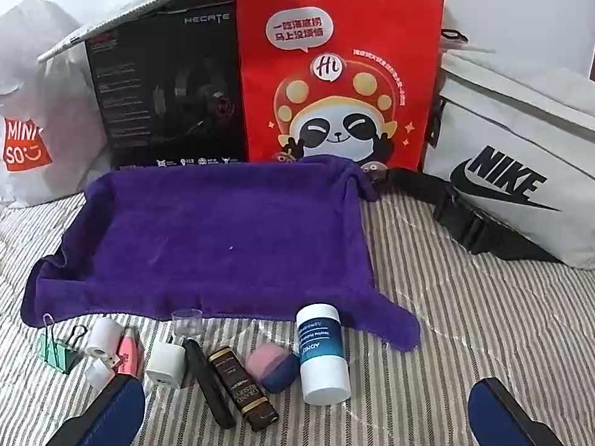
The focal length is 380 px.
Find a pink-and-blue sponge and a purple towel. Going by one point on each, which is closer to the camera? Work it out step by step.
Pink-and-blue sponge: at (273, 367), depth ~ 28.7 cm
Purple towel: at (213, 233), depth ~ 41.6 cm
Depths: 28.7 < 41.6
Answer: pink-and-blue sponge
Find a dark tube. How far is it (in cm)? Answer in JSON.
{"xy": [245, 388], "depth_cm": 28.2}
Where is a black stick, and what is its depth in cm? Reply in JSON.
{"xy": [210, 393], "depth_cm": 26.9}
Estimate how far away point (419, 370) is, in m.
0.301
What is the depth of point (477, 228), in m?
0.385
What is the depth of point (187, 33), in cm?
37.3
